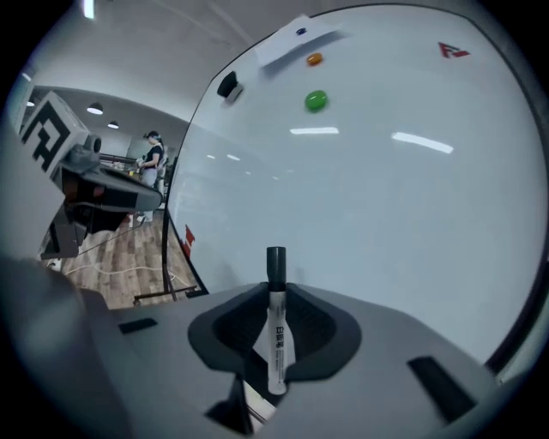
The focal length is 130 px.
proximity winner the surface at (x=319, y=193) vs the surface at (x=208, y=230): surface at (x=319, y=193)
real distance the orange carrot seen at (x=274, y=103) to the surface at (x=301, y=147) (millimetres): Not visible
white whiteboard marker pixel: (x=276, y=330)
